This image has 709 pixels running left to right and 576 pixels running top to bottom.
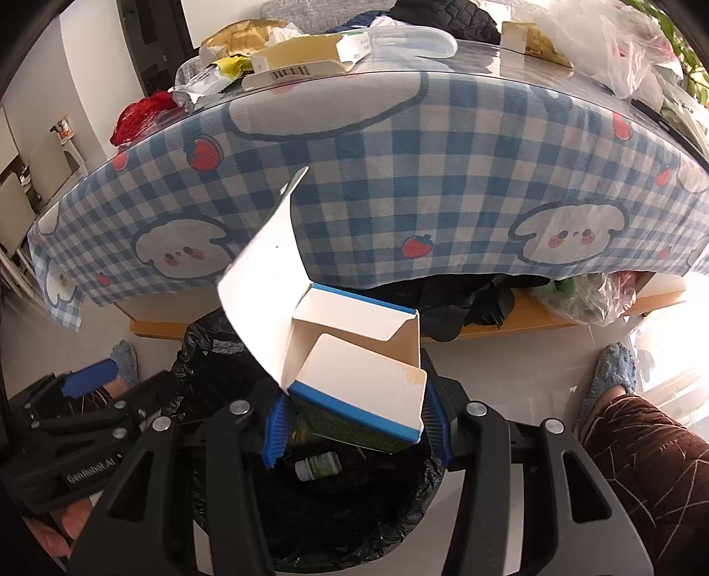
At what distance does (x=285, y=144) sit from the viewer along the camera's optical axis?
0.127 meters

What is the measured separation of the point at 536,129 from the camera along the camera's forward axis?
0.357 feet

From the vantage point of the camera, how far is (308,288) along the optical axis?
10.8 cm

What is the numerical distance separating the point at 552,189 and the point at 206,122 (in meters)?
0.216

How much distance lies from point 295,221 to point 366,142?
0.235ft

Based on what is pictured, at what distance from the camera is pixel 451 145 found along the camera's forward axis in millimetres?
126

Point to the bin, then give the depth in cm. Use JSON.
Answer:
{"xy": [213, 355], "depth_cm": 26.8}

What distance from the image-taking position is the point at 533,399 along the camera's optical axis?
1.295 ft

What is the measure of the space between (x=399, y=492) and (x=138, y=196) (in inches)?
12.88

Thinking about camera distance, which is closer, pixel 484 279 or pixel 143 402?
pixel 143 402

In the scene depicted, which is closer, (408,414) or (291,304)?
(408,414)

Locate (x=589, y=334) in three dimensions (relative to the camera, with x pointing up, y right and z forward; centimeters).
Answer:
(-10.1, 50.6, 44.3)

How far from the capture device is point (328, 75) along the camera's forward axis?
105 mm

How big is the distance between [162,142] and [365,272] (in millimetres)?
177

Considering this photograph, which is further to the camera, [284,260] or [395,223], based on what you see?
[395,223]

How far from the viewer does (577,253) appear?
18.7 cm

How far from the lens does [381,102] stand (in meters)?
0.109

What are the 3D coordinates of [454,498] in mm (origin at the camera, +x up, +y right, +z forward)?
(-327, 145, 314)
